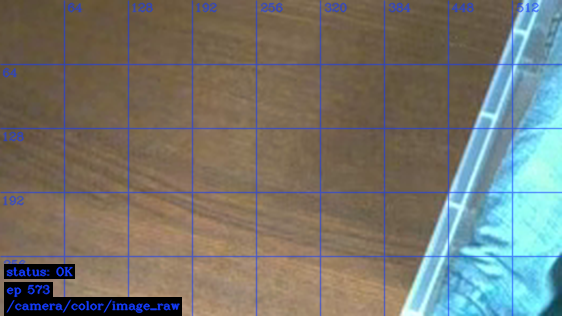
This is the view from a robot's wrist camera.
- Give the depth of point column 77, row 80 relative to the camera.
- 57.2 cm
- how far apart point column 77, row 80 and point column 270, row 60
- 14.9 cm
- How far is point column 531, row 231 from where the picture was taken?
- 34.1 cm
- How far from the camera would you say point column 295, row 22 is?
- 53.7 cm
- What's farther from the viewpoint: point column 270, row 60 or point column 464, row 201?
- point column 270, row 60
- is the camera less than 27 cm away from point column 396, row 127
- no
